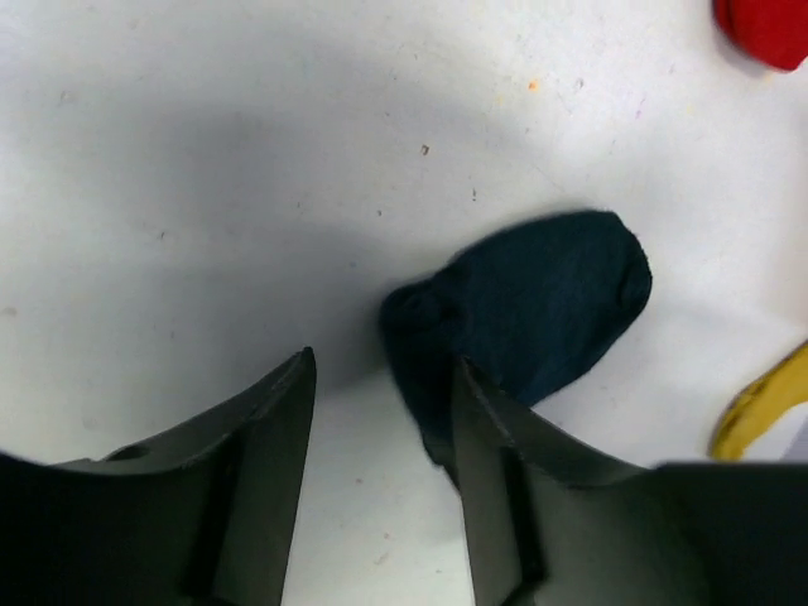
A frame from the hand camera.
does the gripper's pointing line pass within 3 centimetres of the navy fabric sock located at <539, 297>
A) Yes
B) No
B
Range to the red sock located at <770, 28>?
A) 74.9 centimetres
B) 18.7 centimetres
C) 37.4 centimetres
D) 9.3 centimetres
B
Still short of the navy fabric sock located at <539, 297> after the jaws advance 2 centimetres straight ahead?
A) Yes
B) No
A
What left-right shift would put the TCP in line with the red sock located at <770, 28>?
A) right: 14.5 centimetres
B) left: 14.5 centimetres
A
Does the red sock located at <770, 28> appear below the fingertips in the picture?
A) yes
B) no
B
